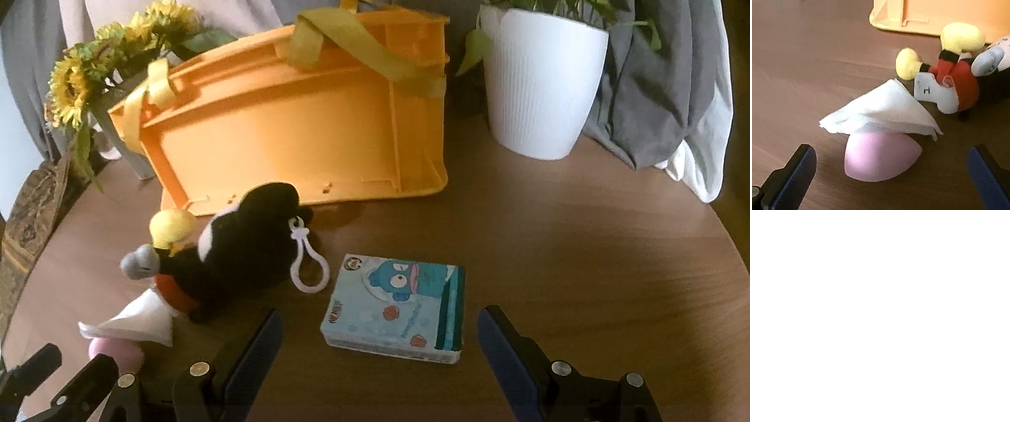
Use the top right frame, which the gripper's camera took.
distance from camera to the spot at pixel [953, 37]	16 centimetres.
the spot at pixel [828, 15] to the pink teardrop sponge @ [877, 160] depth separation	16 centimetres.
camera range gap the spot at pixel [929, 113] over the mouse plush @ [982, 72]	6 centimetres.
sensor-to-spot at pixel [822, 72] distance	23 centimetres.
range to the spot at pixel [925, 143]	18 centimetres.
